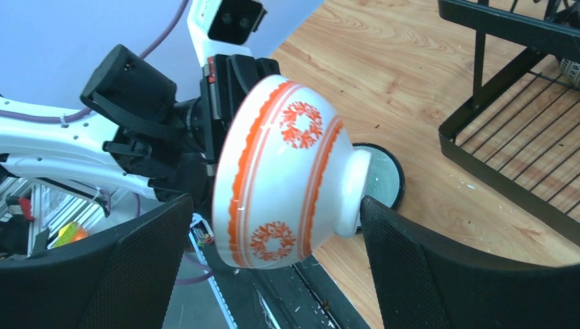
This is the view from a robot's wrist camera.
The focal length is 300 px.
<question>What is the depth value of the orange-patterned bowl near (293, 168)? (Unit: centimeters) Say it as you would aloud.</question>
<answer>Thirteen centimetres</answer>
